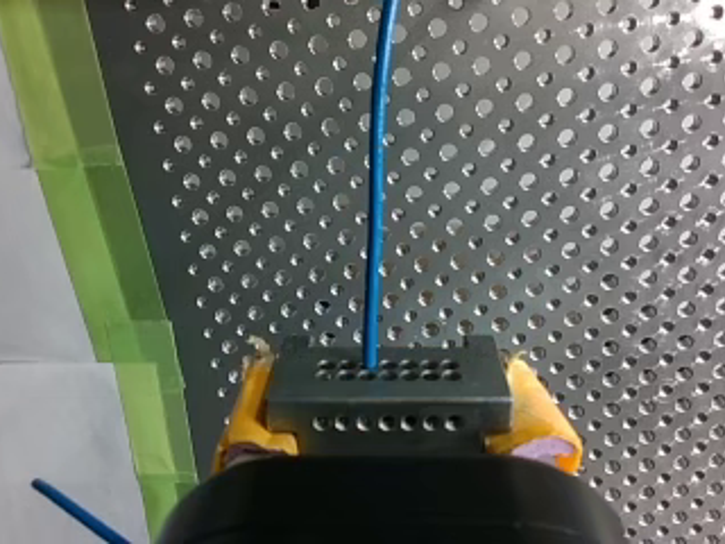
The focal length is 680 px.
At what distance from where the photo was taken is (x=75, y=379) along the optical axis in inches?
16.85

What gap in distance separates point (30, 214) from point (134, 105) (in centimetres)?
9.1

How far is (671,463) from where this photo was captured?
0.405 meters

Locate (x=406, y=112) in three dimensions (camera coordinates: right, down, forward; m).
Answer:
(0.023, -0.082, 0.353)

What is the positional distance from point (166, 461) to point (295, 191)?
0.201m

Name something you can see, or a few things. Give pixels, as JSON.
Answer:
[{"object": "blue cable", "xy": [379, 171]}]

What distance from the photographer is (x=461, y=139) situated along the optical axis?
13.92 inches

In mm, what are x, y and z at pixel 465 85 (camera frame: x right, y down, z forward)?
(52, -94, 347)

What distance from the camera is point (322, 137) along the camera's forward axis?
14.19 inches

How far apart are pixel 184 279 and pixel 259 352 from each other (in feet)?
0.197

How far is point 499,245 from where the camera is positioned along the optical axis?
37.0 centimetres

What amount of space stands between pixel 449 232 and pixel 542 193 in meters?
0.053

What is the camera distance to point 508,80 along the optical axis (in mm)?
343

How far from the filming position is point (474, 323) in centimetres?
38.7

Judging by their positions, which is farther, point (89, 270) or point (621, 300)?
point (89, 270)

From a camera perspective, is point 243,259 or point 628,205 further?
point 243,259

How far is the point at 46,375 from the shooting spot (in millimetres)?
429

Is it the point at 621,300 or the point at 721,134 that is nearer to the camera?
the point at 721,134
